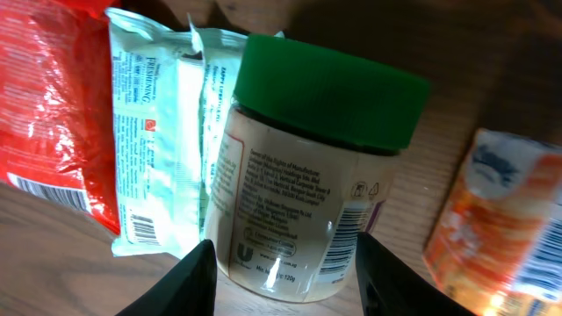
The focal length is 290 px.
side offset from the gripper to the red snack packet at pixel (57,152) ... 11 centimetres left
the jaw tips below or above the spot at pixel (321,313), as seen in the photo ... above
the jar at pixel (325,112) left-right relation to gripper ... right
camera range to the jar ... 8 centimetres
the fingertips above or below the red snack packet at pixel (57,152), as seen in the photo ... below
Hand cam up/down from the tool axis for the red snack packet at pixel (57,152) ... up
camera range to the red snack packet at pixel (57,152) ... 13 centimetres
